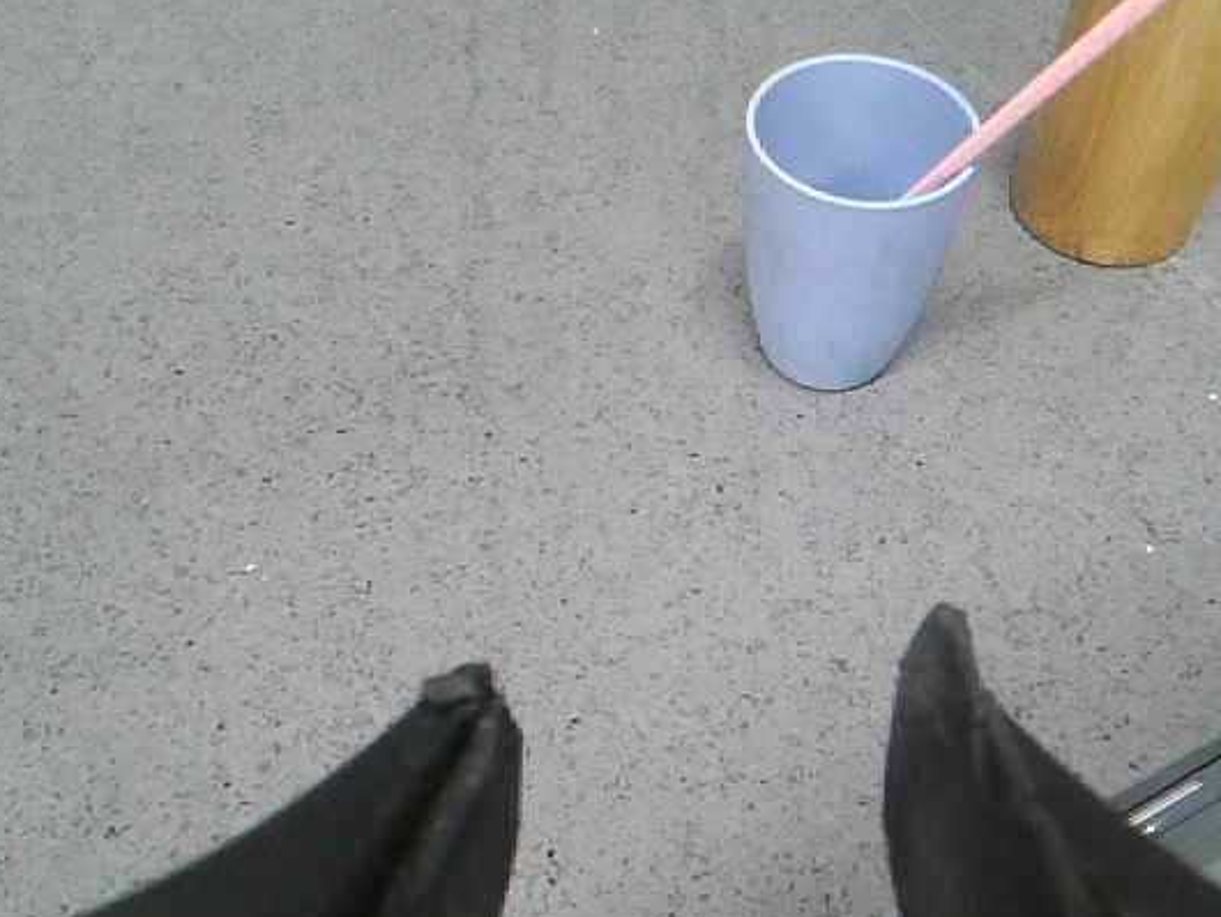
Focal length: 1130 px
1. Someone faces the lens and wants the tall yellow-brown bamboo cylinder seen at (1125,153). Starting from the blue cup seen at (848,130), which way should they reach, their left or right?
left
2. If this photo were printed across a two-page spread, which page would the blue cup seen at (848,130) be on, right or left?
right
